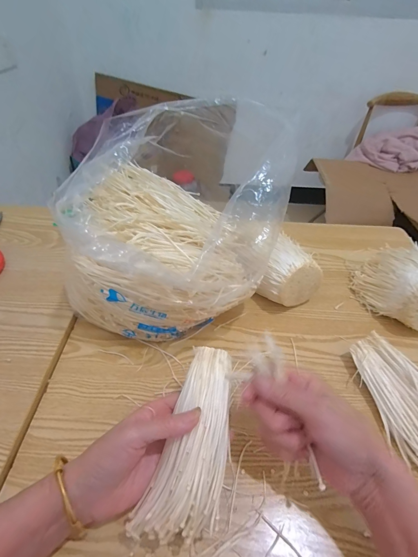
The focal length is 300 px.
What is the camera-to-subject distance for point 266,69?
165.0 cm

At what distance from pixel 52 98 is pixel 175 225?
4.809 ft

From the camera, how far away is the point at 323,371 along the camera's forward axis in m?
0.386

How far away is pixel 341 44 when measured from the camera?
1.562 meters

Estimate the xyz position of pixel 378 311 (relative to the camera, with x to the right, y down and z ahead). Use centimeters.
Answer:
(25.5, 5.0, 44.6)

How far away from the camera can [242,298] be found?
397mm

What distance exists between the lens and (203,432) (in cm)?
25.4

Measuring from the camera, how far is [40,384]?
0.353 meters

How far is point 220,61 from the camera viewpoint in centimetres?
166.2

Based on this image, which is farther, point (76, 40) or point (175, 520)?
point (76, 40)

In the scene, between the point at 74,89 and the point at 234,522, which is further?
the point at 74,89

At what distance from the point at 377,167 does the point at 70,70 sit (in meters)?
1.654

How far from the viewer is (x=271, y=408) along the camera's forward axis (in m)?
0.251

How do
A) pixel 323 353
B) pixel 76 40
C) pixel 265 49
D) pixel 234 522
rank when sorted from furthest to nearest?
pixel 265 49 → pixel 76 40 → pixel 323 353 → pixel 234 522

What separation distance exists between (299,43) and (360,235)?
59.29 inches

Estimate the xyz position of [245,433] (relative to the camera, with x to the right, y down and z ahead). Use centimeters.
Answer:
(4.1, 17.2, 32.9)

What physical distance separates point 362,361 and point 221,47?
1.845 metres

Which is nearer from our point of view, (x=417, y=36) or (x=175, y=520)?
(x=175, y=520)

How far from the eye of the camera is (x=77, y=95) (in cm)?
152.6

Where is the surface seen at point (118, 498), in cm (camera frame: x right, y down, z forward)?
(-7.5, 18.3, 24.6)

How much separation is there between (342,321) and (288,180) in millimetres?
1871

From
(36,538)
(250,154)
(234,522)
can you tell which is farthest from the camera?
(250,154)
